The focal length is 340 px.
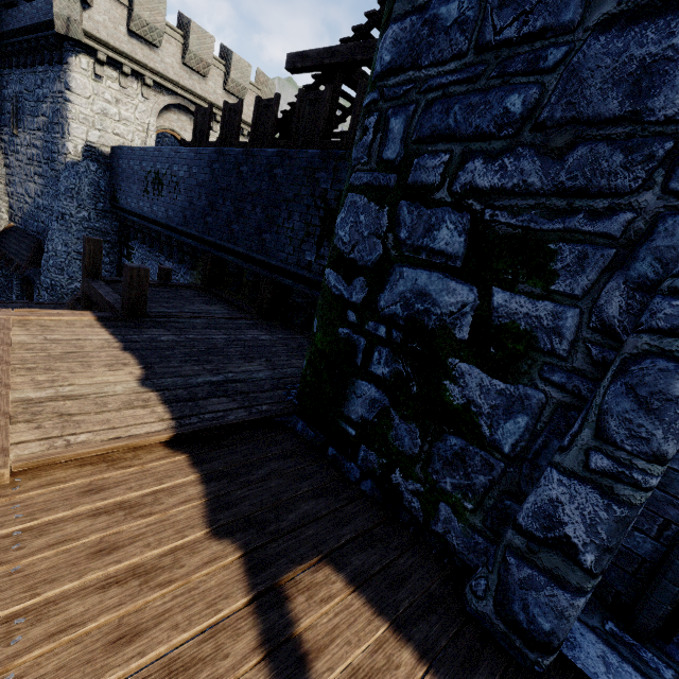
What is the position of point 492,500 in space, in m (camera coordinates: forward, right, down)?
(2.70, 1.22, 1.28)

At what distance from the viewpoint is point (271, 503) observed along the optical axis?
10.2 feet

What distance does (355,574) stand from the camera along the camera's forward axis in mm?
2629

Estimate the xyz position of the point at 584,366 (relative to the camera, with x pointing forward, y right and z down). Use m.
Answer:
(2.25, 1.62, 0.18)

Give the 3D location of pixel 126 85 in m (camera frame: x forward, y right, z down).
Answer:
(15.71, -9.84, -11.76)

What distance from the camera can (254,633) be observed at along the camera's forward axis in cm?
209

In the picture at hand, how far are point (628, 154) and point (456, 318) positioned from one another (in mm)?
1476

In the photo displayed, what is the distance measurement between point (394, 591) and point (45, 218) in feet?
74.4

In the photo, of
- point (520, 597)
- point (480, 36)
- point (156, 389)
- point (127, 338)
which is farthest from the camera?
point (127, 338)

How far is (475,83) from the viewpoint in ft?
9.04

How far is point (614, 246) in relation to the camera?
213 cm

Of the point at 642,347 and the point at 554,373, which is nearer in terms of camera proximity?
the point at 642,347

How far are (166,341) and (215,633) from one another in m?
4.64

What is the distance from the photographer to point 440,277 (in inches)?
118

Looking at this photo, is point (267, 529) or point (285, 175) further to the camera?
point (285, 175)

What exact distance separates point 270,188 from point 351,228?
5.33m

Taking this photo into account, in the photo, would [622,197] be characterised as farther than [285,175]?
No

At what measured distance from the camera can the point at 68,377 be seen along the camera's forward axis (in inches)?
159

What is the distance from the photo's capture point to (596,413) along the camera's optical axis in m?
2.04

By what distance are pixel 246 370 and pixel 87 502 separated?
289 centimetres

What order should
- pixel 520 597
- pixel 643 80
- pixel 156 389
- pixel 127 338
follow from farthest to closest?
pixel 127 338 → pixel 156 389 → pixel 520 597 → pixel 643 80

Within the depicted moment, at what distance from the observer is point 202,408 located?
160 inches

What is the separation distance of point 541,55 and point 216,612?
4353mm
